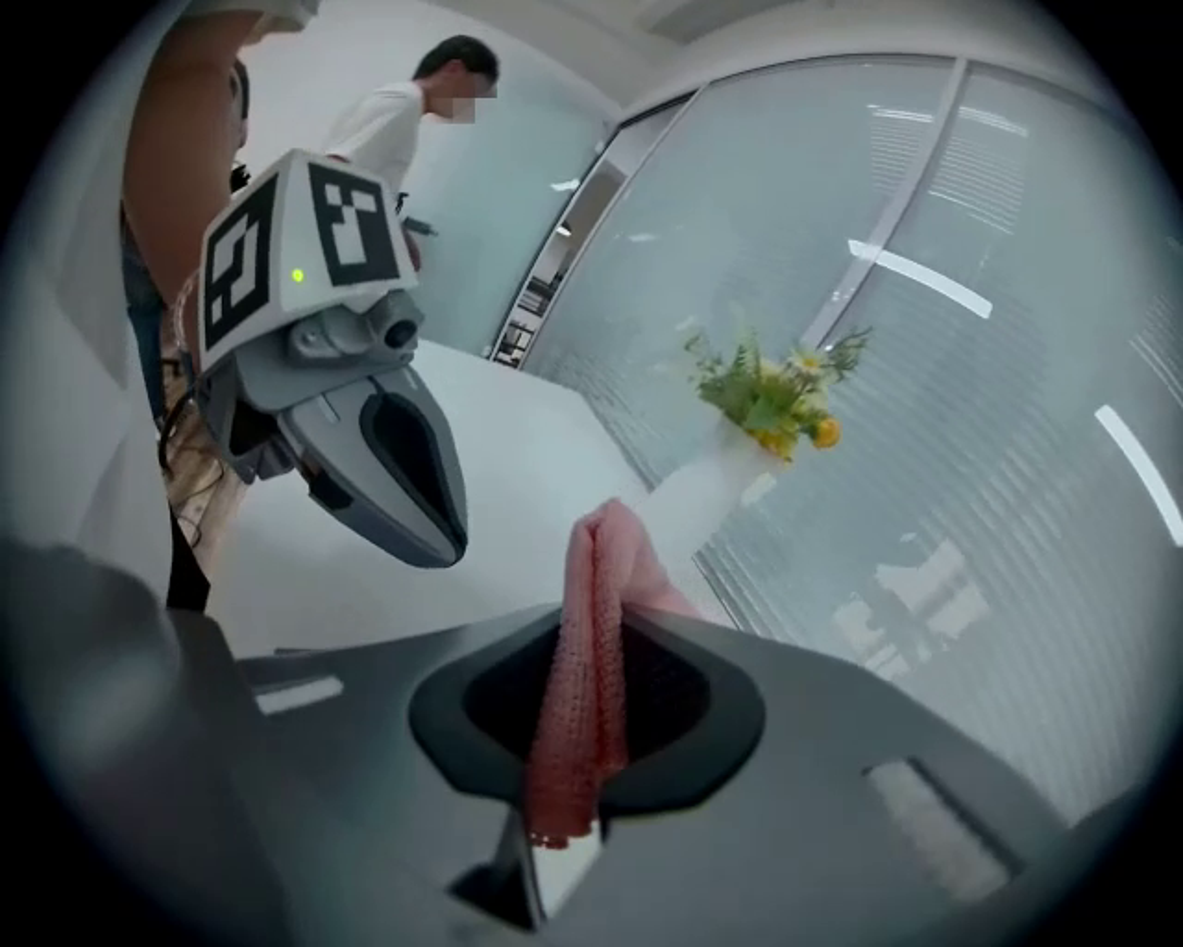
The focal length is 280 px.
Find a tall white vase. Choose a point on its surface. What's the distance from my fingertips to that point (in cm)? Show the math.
Where the fingertips would meet: pixel (578, 599), depth: about 10.7 cm
Tall white vase: pixel (688, 507), depth: about 29.3 cm
Forward = object depth - fingertip depth = 29.3 - 10.7 = 18.6 cm
Right of the fingertips: about 10.8 cm
Down from the fingertips: about -1.0 cm
Straight-line distance = sqrt(forward^2 + right^2 + down^2) = sqrt(18.6^2 + 10.8^2 + (-1.0)^2) = 21.5 cm
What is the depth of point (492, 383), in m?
0.628
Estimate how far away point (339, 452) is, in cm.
8.0
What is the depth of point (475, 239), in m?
1.561
